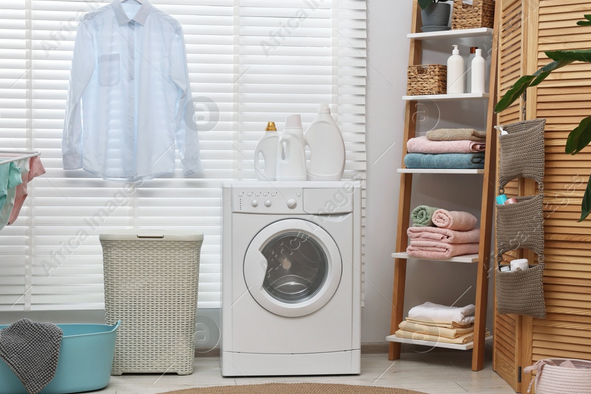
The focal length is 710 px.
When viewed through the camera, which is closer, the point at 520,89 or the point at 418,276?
the point at 520,89

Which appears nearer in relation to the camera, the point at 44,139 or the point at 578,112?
the point at 578,112

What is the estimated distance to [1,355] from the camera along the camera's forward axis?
2585 millimetres

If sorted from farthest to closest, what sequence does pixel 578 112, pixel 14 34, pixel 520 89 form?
pixel 14 34 → pixel 578 112 → pixel 520 89

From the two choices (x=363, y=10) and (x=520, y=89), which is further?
(x=363, y=10)

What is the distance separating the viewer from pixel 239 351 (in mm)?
2954

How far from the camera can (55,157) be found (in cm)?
331

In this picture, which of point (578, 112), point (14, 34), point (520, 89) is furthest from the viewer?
point (14, 34)

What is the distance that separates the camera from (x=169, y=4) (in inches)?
132

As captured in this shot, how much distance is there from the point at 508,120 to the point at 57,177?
2034 millimetres

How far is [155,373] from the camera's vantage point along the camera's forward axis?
3.06 meters

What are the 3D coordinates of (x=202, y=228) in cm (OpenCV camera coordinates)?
(-44, 15, 339)

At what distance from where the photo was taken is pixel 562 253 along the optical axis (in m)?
2.61

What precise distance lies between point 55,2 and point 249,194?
131 centimetres

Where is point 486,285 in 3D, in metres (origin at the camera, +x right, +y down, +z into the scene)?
(0.87, 0.40, 3.20)

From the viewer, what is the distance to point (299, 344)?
2966mm

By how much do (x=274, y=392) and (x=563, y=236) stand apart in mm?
1238

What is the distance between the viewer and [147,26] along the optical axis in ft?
10.7

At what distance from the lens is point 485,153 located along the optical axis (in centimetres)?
321

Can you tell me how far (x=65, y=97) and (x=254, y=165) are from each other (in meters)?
0.93

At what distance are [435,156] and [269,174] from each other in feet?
2.50

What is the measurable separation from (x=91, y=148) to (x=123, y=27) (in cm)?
57

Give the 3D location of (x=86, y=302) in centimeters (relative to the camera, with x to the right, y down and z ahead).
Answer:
(-97, 49, 330)
